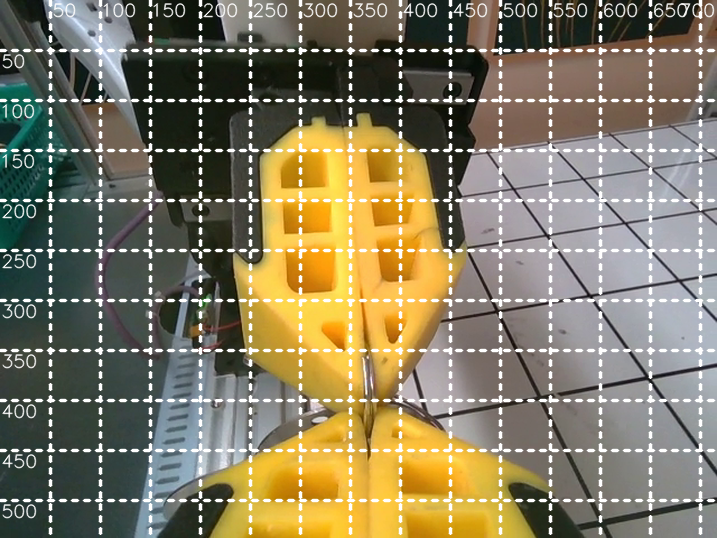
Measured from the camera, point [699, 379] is 0.38 m away.
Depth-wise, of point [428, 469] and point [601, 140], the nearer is point [428, 469].
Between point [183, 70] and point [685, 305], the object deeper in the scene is point [685, 305].
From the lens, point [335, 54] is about 0.12 m away.
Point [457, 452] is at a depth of 0.07 m.
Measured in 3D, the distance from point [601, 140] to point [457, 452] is 0.74 m.
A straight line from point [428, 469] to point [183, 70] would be 0.10 m long.
